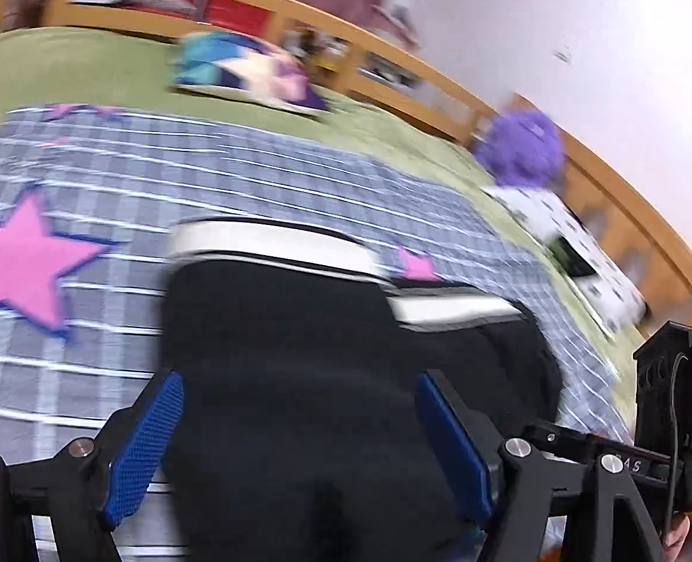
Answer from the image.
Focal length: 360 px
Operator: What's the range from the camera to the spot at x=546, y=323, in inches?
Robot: 23.8 in
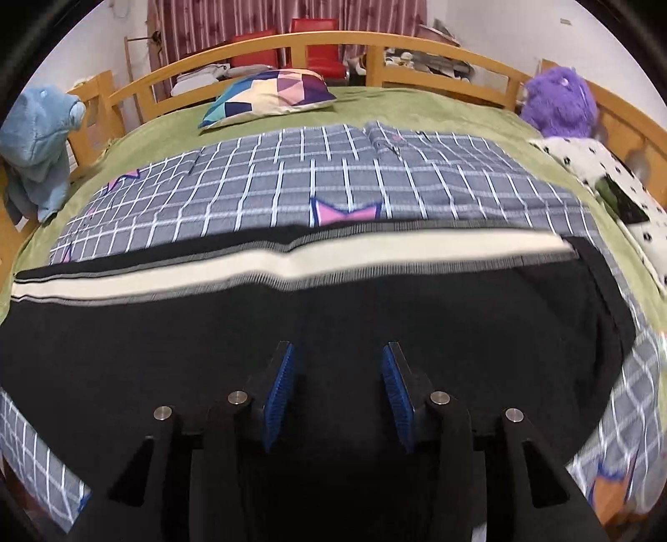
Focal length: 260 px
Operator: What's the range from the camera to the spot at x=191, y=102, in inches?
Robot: 27.6 in
